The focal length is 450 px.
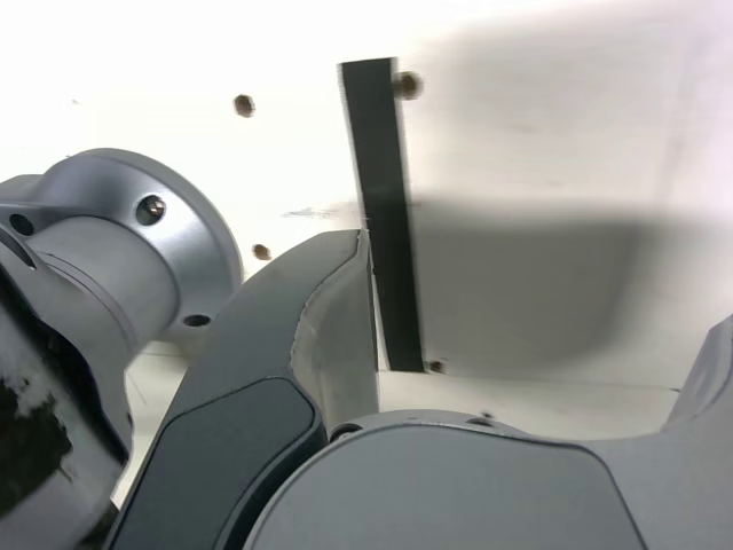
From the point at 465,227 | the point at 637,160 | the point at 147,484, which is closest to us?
the point at 147,484

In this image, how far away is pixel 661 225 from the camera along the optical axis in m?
0.164

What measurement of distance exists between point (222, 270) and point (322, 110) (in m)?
0.089

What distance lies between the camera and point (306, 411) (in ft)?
0.224

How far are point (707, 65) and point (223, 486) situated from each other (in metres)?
0.171

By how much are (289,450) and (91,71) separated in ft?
0.612

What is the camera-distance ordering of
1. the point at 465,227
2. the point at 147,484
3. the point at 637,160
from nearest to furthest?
the point at 147,484 < the point at 637,160 < the point at 465,227

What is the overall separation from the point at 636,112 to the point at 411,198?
8.1cm

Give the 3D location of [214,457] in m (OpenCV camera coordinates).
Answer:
(-0.021, 0.026, 0.064)

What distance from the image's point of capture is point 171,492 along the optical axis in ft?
0.198

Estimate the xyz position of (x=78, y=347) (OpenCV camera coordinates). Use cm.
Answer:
(-9.8, 2.5, 15.2)

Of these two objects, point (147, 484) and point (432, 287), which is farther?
point (432, 287)

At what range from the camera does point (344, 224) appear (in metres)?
0.193

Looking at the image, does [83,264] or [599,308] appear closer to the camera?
[83,264]

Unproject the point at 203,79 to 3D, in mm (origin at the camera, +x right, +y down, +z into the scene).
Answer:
(-61, -75, 171)

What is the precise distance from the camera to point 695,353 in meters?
0.190

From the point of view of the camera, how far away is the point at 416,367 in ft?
0.760

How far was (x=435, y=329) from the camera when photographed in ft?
0.705

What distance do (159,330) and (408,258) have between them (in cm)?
11.8

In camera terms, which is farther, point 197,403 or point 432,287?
point 432,287

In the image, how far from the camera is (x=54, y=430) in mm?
144

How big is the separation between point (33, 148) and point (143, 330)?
4.10 inches

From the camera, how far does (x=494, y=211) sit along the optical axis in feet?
0.575
